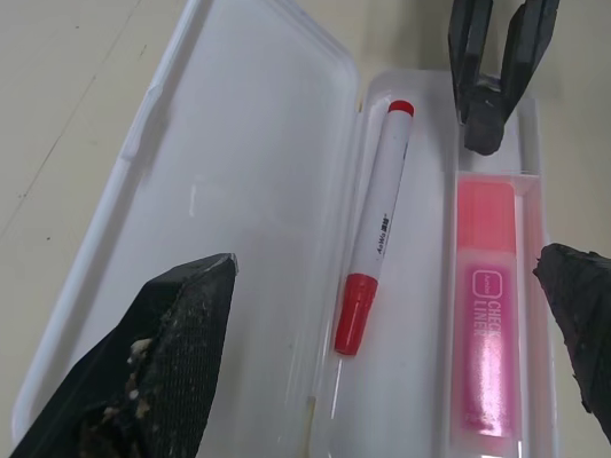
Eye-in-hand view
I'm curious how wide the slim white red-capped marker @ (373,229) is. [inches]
0.6 inches
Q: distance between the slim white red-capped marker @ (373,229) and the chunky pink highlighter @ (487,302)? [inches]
2.3 inches
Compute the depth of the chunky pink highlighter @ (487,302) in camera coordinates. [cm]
18.4 centimeters
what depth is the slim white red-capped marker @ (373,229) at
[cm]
20.7 centimeters
